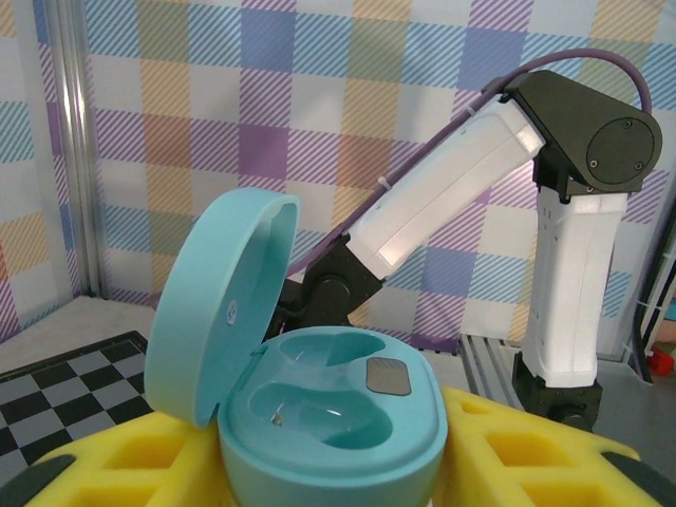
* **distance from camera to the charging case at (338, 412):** 7.3 cm
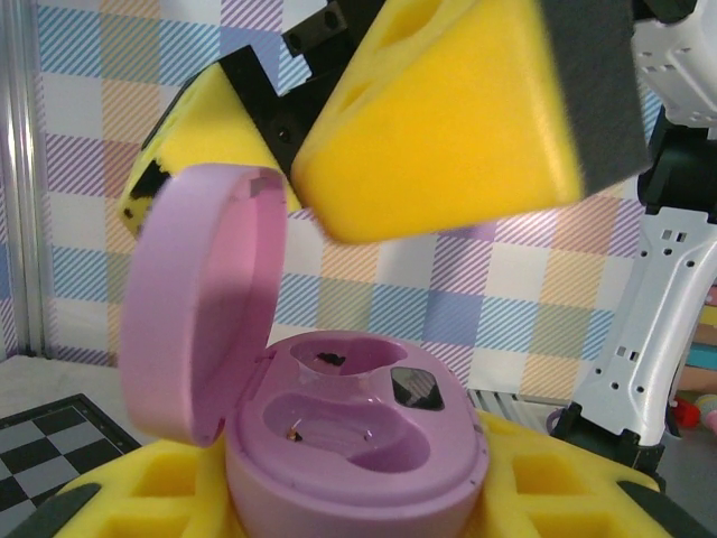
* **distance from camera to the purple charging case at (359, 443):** 6.6 cm
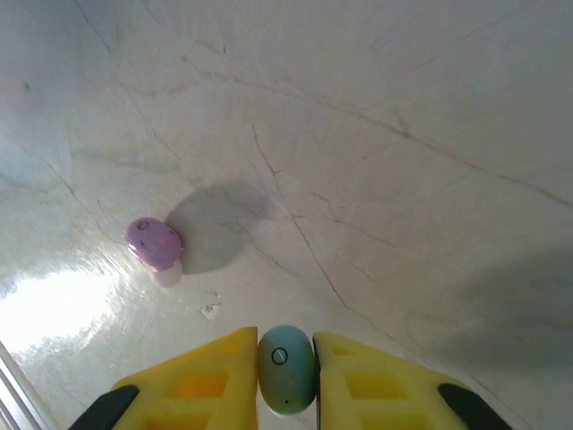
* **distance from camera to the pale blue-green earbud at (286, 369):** 8.0 cm
